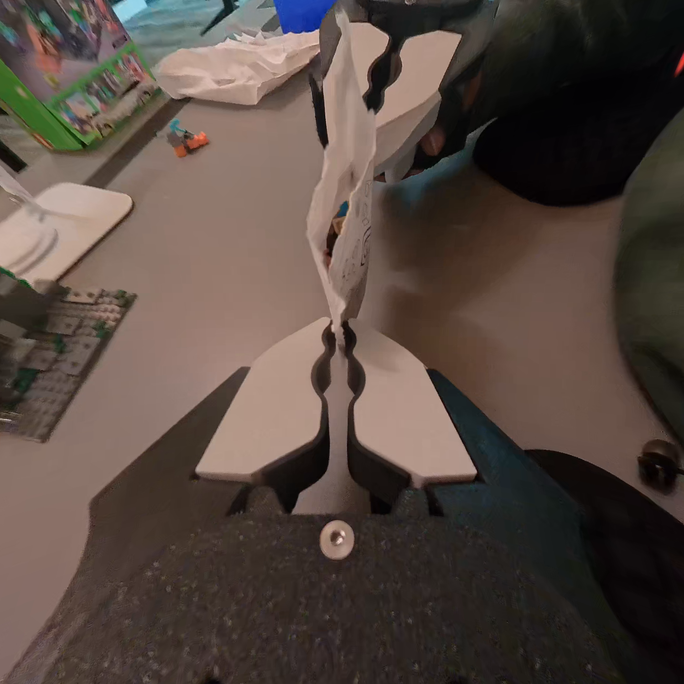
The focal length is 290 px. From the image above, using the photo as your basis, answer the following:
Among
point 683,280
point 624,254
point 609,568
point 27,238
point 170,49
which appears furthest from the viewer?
point 170,49

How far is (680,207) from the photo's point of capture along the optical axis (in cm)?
14.8

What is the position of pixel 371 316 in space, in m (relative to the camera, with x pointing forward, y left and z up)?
(0.207, -0.021, 0.018)

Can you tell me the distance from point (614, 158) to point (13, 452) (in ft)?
1.595

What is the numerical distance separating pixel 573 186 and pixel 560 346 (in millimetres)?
133

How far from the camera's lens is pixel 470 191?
25.2 centimetres

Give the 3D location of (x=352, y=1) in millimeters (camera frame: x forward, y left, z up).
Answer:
(161, -6, 190)

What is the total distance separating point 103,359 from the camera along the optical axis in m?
0.228

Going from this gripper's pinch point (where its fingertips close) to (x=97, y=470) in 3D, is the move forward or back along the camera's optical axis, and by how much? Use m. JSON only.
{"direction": "forward", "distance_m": 0.041}

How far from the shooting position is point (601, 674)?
3.7cm

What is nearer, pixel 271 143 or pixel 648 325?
pixel 648 325

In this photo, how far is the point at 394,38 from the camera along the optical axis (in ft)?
0.536

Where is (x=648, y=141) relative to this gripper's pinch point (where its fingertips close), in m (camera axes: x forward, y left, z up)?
(0.074, -0.234, 0.143)

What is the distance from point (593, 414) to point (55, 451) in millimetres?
335

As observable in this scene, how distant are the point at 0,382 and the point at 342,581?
12.25 inches

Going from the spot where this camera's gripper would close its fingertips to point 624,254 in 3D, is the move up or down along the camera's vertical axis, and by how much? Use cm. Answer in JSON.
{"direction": "up", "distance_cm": 4.4}

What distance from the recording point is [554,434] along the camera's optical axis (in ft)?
0.500

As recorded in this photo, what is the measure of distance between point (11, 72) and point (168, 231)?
0.991ft

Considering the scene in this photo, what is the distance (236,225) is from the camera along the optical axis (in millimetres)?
283

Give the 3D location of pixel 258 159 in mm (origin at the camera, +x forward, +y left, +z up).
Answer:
(335, 98, 214)

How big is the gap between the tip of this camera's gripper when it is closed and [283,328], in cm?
8.2

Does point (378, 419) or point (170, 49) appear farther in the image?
point (170, 49)

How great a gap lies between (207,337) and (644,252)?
283 mm

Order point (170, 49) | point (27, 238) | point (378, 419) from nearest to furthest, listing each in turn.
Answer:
point (378, 419), point (27, 238), point (170, 49)

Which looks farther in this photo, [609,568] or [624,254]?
[624,254]

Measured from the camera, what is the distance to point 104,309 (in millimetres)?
248

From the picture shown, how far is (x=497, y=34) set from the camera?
0.656 ft
